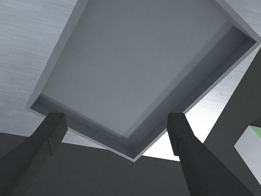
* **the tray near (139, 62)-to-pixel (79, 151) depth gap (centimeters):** 139.7
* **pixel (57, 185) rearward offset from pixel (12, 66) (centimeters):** 166.0
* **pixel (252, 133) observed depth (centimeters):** 145.7
